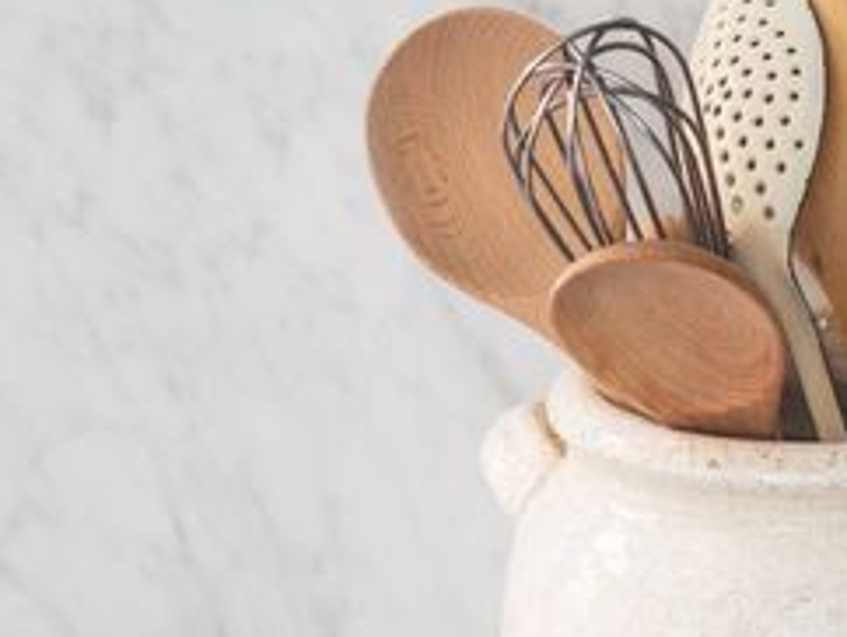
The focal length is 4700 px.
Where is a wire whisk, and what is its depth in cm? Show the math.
Position in the image: (614, 141)
Opposite edges: (558, 43), (719, 253)
Apparent size = √((719 - 558)² + (253 - 43)²) = 265 px
Actual size ≈ 7.9 cm
Distance = focal length × actual size / apparent size = 4700 × 7.9 / 265 = 140.1 cm
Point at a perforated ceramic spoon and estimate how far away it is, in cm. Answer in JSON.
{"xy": [768, 148], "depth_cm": 137.3}
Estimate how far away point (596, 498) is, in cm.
134.1
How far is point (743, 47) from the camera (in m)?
1.382
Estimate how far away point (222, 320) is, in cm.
153.4
